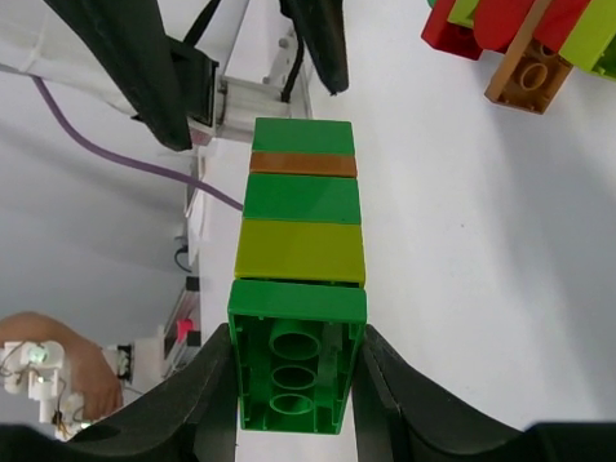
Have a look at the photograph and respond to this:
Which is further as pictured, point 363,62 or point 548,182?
point 363,62

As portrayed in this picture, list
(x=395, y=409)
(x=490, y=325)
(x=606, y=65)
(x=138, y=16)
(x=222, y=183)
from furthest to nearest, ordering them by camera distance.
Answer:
(x=222, y=183) > (x=490, y=325) > (x=606, y=65) > (x=138, y=16) > (x=395, y=409)

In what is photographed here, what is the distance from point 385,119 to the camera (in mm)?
394

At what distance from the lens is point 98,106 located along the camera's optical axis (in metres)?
1.019

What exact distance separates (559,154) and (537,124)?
23mm

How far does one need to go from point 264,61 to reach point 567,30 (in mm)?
525

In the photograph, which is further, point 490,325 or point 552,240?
point 490,325

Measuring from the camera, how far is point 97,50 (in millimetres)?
151

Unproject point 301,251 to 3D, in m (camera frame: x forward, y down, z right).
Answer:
(0.124, 0.005, -0.002)

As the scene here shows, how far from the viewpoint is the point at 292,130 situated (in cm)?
16.1

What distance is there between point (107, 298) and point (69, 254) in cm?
25.5

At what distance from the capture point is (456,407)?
8.5 cm

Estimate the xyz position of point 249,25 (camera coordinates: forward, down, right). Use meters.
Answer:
(0.779, -0.308, -0.087)

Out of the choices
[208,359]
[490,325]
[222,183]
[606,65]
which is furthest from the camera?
[222,183]

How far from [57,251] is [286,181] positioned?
1.413 metres

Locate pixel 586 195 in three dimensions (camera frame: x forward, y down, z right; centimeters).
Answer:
(22.4, -1.6, 12.3)

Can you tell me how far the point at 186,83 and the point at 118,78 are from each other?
356mm

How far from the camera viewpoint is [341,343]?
0.407 feet

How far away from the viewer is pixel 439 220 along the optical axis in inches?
12.50

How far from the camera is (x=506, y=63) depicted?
23.5cm

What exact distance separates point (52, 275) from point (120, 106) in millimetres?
1152

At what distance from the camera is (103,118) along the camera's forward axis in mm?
1047

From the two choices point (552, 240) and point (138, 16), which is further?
point (552, 240)
